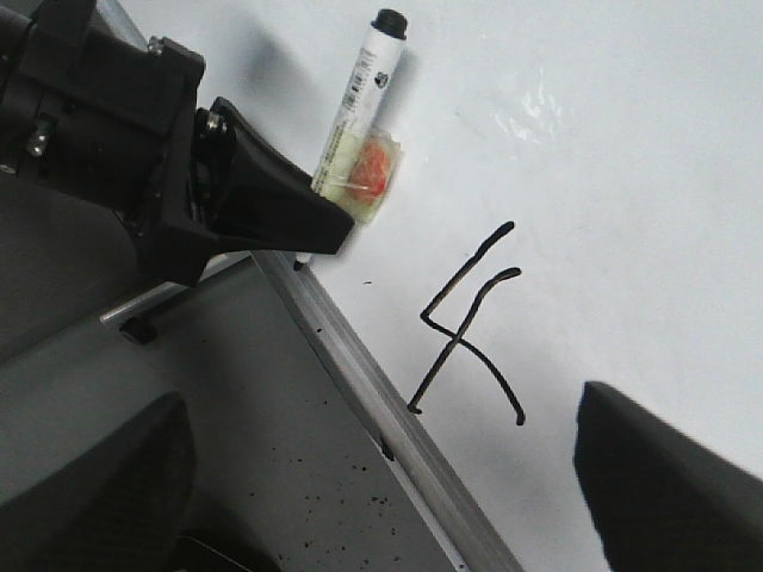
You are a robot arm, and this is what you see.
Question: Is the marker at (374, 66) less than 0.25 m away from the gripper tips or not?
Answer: Yes.

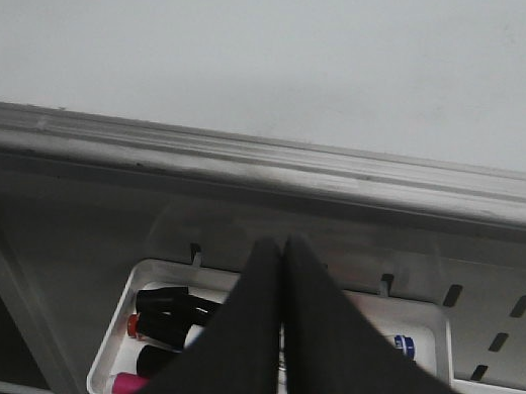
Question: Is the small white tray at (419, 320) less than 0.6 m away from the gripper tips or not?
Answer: Yes.

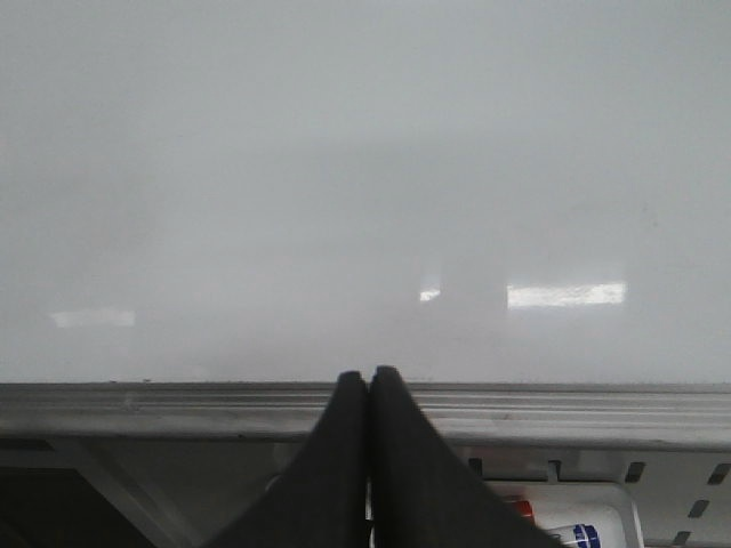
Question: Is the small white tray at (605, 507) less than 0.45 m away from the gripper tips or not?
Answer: Yes.

